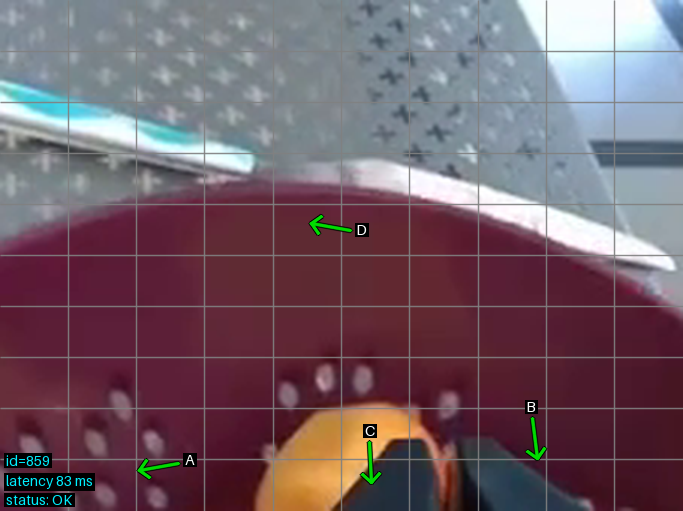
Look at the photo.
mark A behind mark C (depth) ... 7.0cm
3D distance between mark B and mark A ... 6.6cm
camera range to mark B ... 16.0cm
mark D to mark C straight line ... 6.7cm
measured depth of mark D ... 15.2cm
